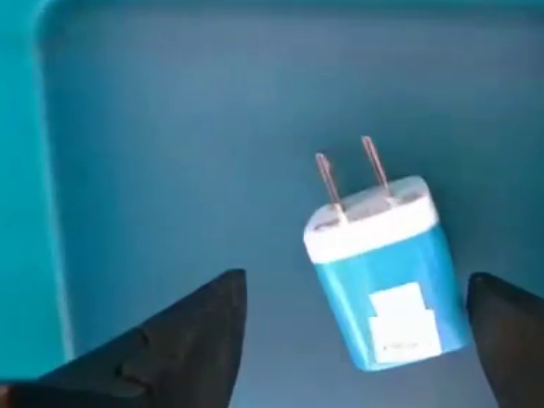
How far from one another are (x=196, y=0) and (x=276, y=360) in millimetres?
111

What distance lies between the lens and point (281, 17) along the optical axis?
12.5cm

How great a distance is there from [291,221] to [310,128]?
0.03m

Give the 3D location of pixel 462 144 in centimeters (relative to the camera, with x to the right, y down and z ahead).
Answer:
(5.2, -1.6, 12.2)

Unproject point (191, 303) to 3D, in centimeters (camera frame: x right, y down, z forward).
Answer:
(-1.5, 1.8, 8.6)

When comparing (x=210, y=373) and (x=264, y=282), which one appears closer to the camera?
(x=210, y=373)

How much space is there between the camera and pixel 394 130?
4.92 inches

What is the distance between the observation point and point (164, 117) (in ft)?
0.46

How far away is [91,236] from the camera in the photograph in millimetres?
155

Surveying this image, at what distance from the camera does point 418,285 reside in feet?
0.31

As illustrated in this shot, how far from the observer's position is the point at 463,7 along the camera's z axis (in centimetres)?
11.4

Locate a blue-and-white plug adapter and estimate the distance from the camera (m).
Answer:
[379,273], 0.096 m

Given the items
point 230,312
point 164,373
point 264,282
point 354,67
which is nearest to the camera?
point 164,373

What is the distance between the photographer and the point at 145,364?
6.4cm

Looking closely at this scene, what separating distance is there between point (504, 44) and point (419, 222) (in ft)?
0.19

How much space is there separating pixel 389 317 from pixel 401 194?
0.03 m

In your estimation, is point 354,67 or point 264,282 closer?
point 354,67

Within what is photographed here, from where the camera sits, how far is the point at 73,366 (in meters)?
0.07
